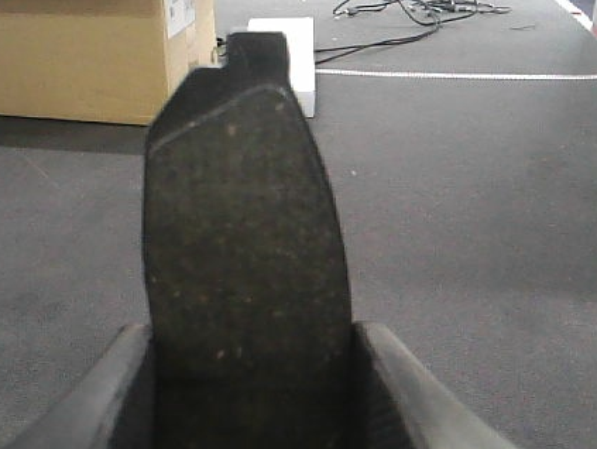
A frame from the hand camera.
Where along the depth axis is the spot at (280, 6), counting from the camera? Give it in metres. It's roughly 2.044m from the lens.
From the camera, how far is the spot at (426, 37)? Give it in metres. That's 1.625m.
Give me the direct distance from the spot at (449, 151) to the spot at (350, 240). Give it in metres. About 0.301m.
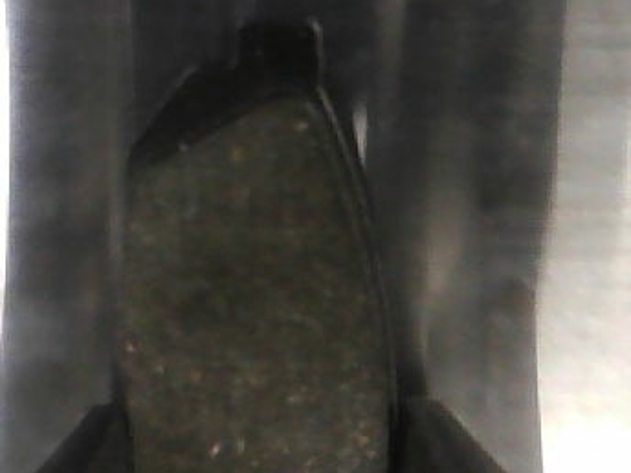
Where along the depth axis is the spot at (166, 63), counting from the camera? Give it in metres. It's roughly 0.129m from the lens.
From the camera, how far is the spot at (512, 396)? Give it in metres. That's 0.143m.
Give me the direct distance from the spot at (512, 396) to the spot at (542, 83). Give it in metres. About 0.048m.
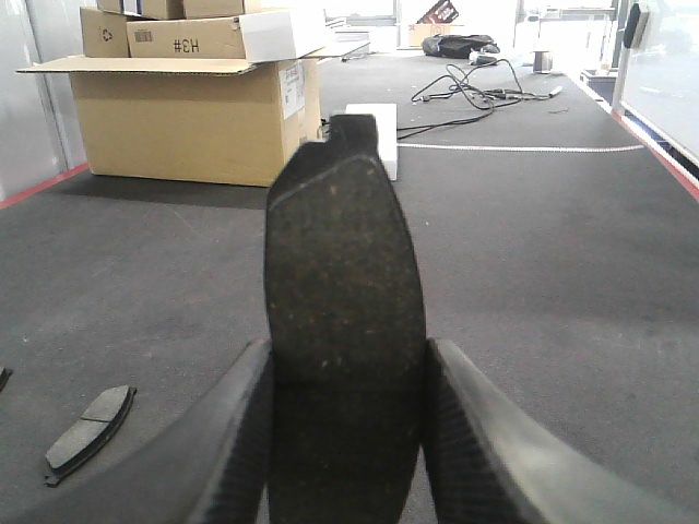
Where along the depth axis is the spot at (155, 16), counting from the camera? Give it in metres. It's roughly 1.065m from the lens.
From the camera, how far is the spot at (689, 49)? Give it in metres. That's 1.175m.
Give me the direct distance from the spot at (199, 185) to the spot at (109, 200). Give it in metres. About 0.176m.
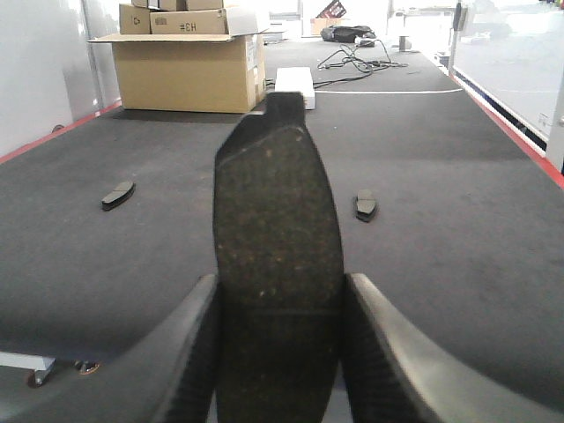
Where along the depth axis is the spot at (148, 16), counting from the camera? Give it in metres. It's roughly 1.438m from the lens.
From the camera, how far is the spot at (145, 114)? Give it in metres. That's 1.510m.
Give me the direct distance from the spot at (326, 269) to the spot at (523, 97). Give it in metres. About 1.330m.
